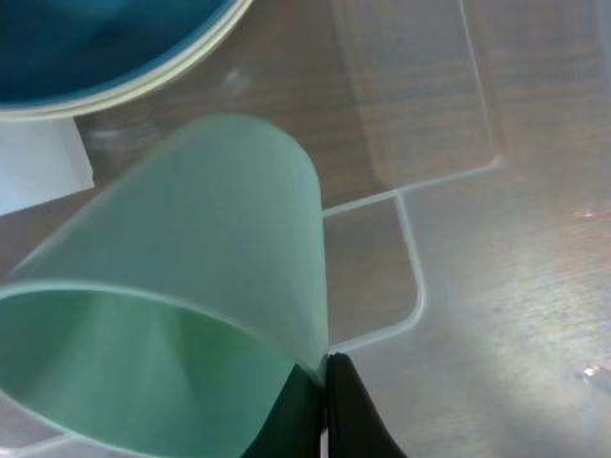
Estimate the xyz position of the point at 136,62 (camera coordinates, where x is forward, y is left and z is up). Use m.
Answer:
(0.171, 0.068, 0.067)

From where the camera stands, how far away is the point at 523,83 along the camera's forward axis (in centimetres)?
22.4

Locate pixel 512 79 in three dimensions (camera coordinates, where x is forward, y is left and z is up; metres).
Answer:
(0.223, -0.116, 0.083)

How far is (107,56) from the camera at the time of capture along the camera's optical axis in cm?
17.4

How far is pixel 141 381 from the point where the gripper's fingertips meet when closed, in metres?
0.065

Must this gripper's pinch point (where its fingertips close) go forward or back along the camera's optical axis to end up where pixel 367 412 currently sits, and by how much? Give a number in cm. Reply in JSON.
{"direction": "back", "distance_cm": 3.0}

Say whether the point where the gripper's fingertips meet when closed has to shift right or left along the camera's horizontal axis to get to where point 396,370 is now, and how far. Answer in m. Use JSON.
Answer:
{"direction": "right", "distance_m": 0.048}

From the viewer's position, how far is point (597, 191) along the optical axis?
0.234 metres

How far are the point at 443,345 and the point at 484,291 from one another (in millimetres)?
39

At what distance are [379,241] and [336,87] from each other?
0.279ft

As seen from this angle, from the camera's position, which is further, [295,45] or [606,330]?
[606,330]

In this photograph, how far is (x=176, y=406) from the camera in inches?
5.02

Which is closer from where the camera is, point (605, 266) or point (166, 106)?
point (166, 106)

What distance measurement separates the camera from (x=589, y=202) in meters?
0.234

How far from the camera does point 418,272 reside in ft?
0.752

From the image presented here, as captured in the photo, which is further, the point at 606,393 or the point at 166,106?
the point at 606,393

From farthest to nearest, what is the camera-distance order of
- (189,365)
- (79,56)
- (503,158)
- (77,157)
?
1. (503,158)
2. (77,157)
3. (79,56)
4. (189,365)

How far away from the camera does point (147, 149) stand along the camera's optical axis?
210 mm

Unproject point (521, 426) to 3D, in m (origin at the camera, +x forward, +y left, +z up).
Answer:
(0.244, -0.132, -0.121)

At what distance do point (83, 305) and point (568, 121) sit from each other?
10.02 inches

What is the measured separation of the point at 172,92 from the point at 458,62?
0.497 ft

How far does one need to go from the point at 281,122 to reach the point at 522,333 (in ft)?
0.608

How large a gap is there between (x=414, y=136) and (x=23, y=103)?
173mm

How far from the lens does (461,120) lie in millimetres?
223

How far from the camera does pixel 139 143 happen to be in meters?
0.210

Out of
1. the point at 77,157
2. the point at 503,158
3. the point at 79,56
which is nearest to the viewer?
the point at 79,56

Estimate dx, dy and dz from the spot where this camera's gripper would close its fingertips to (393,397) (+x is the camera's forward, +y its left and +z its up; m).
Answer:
(0.140, -0.047, -0.063)
